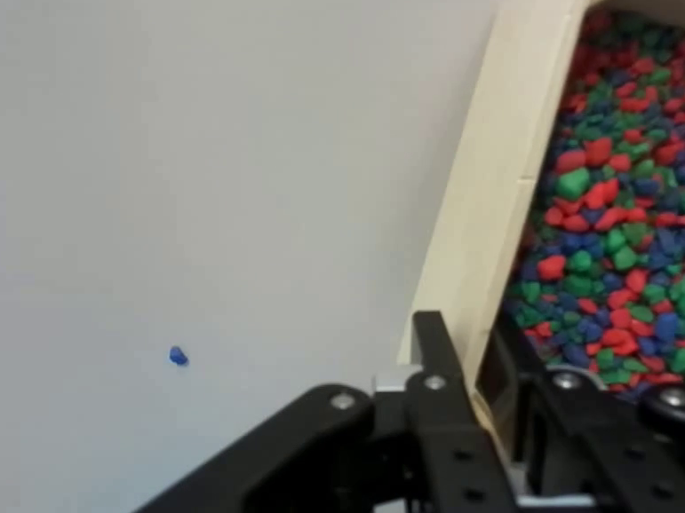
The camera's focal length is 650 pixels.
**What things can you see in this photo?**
A wooden box, colored pebbles, a black gripper, a pale surface

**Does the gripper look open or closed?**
Open

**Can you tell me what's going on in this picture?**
A black gripper reaches over the edge of a light wooden box filled with red, green and blue pebbles, while a single blue piece lies on the pale surface outside it.

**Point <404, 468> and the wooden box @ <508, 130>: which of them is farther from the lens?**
The wooden box @ <508, 130>.

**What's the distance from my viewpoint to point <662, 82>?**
20.0 cm.

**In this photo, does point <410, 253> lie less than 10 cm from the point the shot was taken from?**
No.

